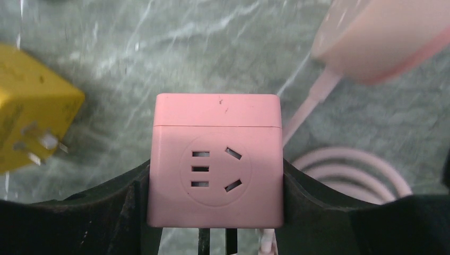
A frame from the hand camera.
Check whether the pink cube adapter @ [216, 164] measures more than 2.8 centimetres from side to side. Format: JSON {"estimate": true}
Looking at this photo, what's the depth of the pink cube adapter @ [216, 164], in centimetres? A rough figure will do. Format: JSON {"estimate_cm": 10}
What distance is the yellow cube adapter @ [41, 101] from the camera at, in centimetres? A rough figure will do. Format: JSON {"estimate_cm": 13}
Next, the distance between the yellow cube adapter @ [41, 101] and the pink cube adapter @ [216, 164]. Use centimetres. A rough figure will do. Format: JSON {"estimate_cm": 11}
